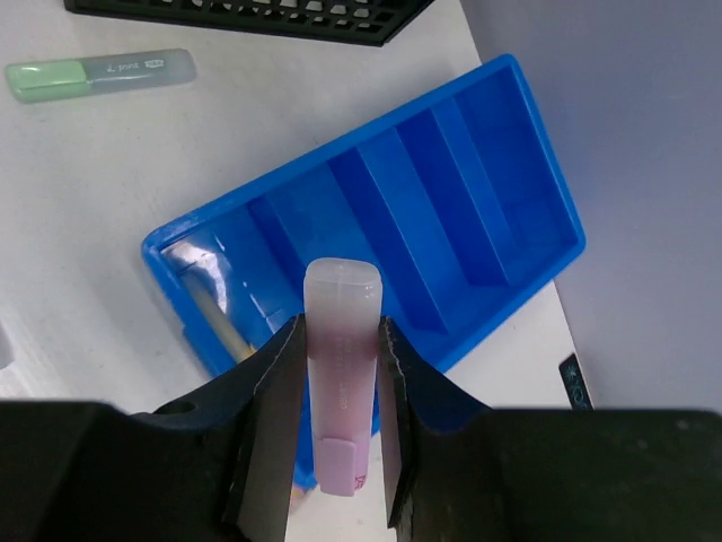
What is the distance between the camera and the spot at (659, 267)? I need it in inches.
17 in
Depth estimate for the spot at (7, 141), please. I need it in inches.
11 in
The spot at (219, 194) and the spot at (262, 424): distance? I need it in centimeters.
31 cm
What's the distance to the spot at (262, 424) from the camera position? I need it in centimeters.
8 cm
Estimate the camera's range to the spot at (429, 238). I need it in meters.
0.44 m
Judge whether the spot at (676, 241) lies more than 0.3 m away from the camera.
yes
